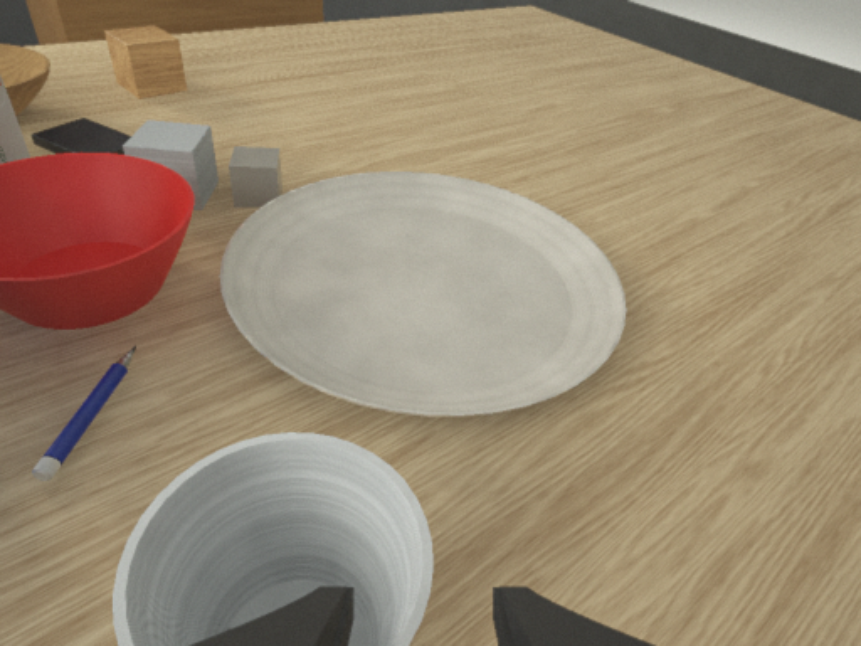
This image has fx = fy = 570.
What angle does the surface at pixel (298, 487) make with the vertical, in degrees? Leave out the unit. 10
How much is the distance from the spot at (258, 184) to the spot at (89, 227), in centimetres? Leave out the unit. 12
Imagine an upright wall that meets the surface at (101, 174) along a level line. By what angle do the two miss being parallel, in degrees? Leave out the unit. 23
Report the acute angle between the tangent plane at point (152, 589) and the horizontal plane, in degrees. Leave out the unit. 80
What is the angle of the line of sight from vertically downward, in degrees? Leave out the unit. 50
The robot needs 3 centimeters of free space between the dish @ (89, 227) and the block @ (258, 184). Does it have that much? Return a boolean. True
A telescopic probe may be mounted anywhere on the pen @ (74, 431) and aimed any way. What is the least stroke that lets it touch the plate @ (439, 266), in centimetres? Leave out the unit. 5
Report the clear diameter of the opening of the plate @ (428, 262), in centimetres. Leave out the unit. 26
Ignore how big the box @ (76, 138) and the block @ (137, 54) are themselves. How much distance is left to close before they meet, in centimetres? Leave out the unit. 8
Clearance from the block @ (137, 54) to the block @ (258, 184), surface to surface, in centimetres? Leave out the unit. 21
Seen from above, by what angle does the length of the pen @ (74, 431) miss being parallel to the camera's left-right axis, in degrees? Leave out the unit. 84
